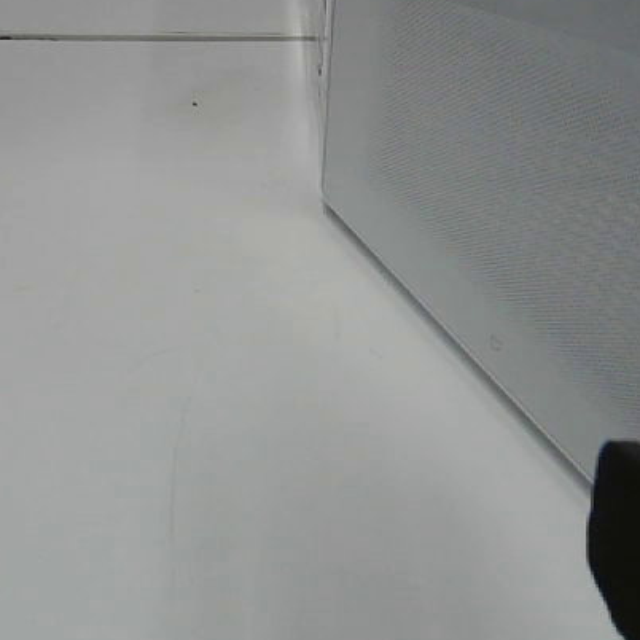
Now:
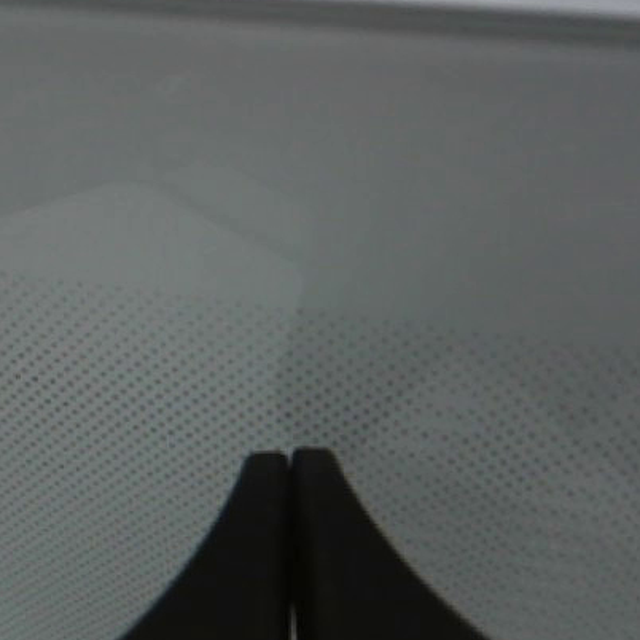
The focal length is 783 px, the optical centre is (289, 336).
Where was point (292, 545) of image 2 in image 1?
on the gripper
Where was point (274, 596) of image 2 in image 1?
on the gripper
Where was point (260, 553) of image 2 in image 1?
on the gripper
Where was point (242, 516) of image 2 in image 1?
on the gripper
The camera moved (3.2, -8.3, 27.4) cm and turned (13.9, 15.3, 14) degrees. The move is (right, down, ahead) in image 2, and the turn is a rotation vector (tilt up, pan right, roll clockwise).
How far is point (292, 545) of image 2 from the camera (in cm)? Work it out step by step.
Match in image 1: it moves with the camera, so can't triangulate
Depth ≈ 9.9 cm
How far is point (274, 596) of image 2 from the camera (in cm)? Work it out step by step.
Match in image 1: it moves with the camera, so can't triangulate
Depth ≈ 8.2 cm
